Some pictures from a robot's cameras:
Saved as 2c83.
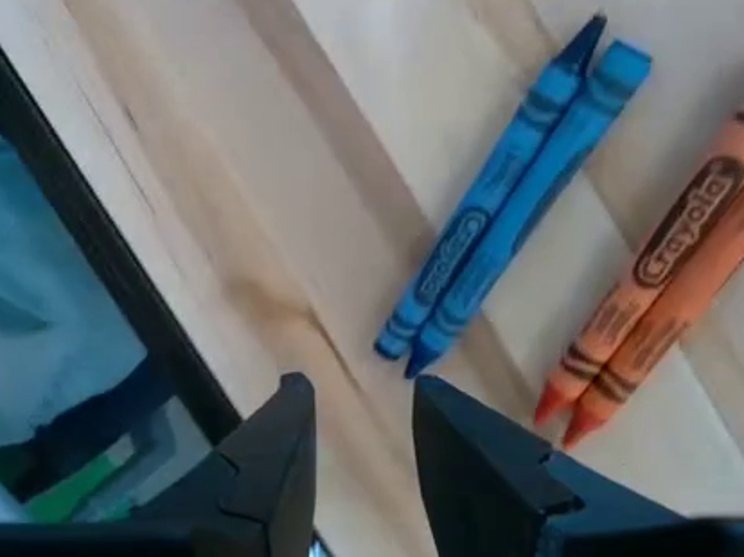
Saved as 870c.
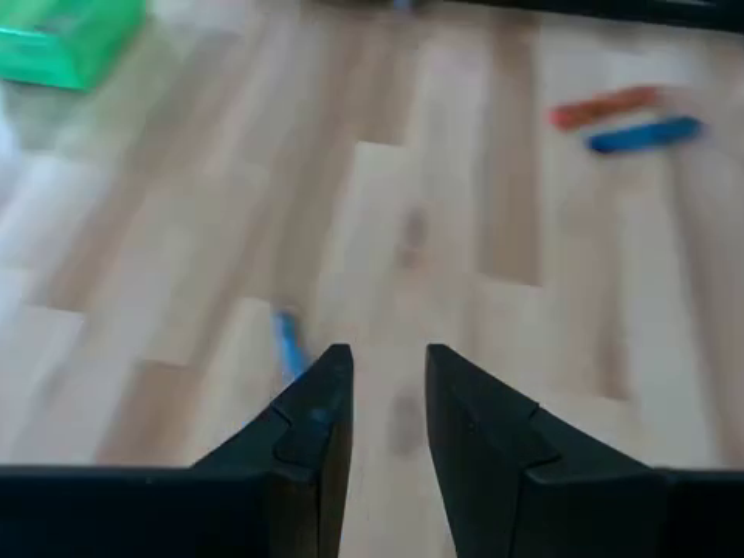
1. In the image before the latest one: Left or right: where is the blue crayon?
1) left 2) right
2
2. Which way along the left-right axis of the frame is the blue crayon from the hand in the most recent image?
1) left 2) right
2
